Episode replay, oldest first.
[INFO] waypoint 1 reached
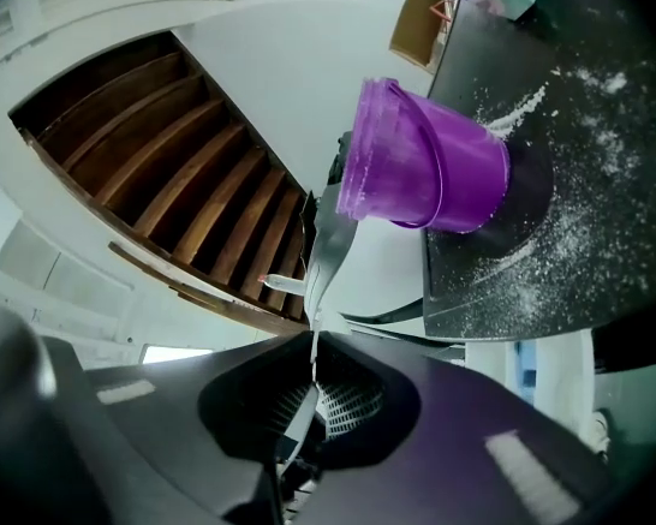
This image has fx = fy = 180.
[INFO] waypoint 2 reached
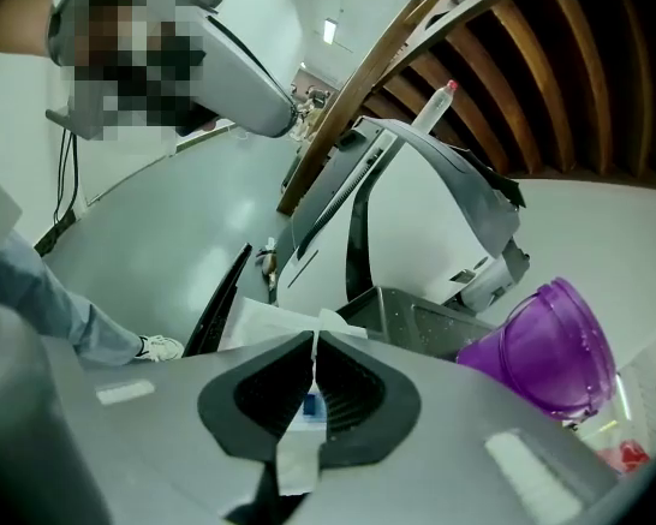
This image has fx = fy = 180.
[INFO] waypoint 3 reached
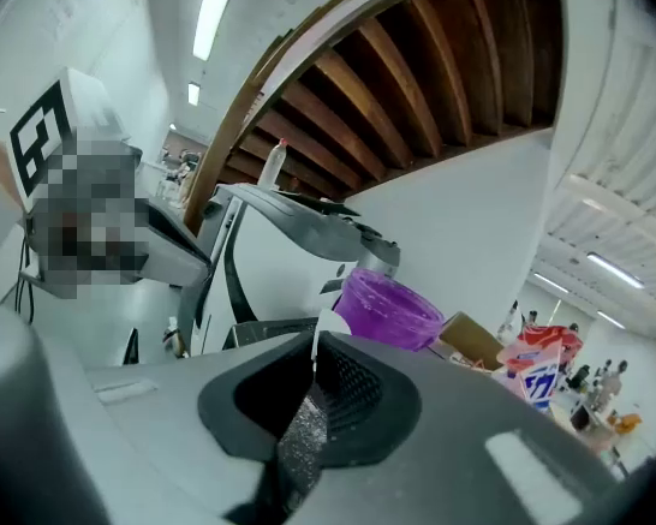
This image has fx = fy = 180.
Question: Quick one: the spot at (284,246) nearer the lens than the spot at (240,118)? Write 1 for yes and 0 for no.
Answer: 1

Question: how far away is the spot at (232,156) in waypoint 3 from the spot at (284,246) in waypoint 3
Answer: 130.0 centimeters.

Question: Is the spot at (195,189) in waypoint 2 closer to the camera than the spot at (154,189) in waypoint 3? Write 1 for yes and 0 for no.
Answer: 1

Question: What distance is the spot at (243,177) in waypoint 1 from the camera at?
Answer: 117.9 centimeters.

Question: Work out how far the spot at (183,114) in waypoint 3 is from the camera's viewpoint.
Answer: 259.5 centimeters.

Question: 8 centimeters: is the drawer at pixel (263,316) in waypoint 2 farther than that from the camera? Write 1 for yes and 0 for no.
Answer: 1

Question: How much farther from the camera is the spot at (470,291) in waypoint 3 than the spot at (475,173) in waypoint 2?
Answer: 81.9 centimeters.

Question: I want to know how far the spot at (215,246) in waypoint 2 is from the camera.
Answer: 104.6 centimeters.

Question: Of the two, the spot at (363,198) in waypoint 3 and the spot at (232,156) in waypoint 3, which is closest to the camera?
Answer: The spot at (232,156) in waypoint 3.

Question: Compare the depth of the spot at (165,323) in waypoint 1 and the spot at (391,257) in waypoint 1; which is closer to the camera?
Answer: The spot at (391,257) in waypoint 1.

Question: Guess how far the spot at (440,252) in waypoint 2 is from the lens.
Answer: 37.6 centimeters.

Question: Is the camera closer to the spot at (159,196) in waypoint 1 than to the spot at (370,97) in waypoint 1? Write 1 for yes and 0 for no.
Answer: 0

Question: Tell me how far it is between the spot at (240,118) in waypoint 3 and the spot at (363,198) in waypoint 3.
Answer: 130.5 centimeters.

